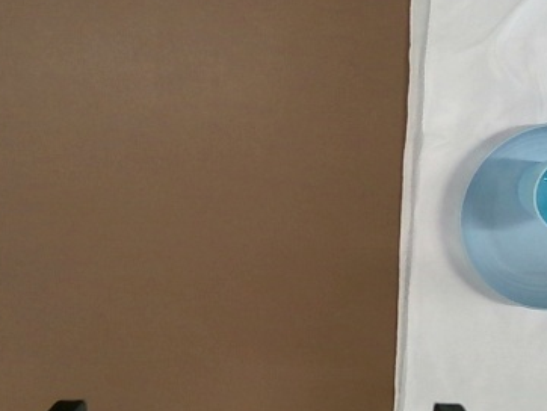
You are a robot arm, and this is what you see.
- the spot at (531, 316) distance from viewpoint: 63.3 centimeters
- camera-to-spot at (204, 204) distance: 64.8 centimeters
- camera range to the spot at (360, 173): 62.8 centimeters
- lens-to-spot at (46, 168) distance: 65.8 centimeters
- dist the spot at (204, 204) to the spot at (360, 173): 17.3 centimeters
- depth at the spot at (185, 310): 66.8 centimeters
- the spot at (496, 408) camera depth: 65.2 centimeters
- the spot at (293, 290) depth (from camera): 65.3 centimeters
